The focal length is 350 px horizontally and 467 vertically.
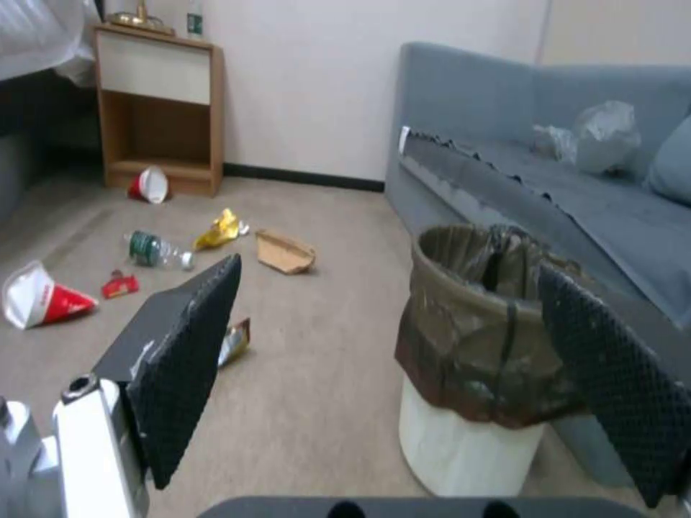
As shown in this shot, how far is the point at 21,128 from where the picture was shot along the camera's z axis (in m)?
0.936

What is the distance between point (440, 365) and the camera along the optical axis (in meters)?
0.431

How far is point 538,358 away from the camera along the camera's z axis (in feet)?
1.282

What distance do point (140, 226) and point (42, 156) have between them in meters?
0.583

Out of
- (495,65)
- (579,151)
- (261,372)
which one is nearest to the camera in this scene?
(261,372)

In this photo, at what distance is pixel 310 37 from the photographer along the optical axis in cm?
152.2

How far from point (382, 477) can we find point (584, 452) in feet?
1.156

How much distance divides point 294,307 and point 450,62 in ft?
3.835

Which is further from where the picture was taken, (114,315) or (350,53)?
(350,53)

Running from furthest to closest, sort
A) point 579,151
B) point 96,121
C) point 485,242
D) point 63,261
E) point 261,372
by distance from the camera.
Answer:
1. point 96,121
2. point 579,151
3. point 63,261
4. point 261,372
5. point 485,242

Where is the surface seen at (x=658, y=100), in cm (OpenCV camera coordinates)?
(94.4, -36.7, 105.9)

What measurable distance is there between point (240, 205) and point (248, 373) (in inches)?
31.26

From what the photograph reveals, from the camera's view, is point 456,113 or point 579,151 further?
point 456,113

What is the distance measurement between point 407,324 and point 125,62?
47.14 inches

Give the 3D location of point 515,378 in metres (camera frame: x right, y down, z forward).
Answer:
(0.191, 0.098, 0.395)

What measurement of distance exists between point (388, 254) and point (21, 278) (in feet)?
3.047

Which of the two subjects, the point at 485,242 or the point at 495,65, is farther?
the point at 495,65

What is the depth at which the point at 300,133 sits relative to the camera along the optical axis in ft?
5.407

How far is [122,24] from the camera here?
1.159m

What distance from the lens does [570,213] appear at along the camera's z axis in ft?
2.006

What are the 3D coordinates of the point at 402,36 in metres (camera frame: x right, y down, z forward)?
(0.256, -0.767, 1.591)

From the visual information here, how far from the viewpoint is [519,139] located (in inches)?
65.25

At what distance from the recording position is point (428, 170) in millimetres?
1165
